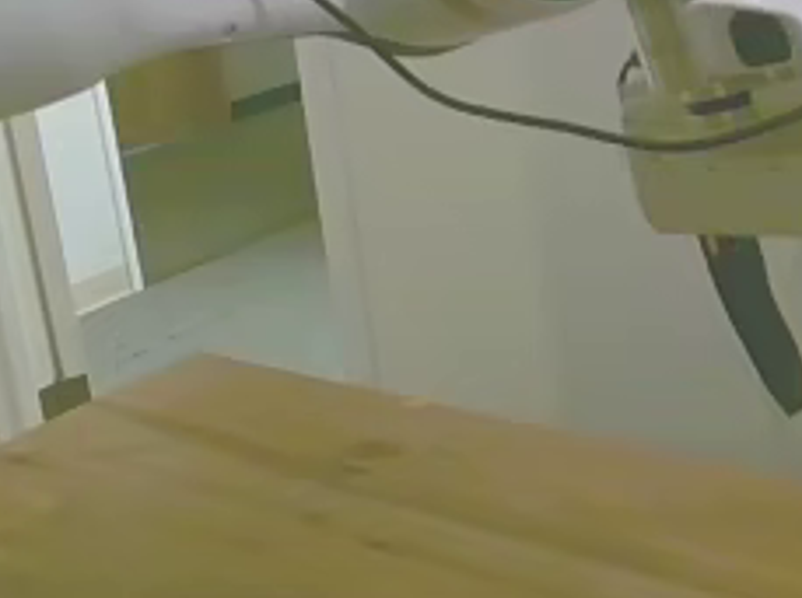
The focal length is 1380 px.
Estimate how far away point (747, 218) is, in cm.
63.3
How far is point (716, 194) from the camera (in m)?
0.65
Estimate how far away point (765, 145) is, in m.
0.61
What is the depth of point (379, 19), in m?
0.62
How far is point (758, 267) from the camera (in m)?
0.67
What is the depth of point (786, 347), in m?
0.68
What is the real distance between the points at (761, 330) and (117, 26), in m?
0.36
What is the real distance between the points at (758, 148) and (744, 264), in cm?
8.0
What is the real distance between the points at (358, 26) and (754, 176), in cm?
19.1
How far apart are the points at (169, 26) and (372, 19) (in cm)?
10.2
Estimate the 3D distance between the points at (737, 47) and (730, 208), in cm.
10.0
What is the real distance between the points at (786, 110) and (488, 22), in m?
0.13
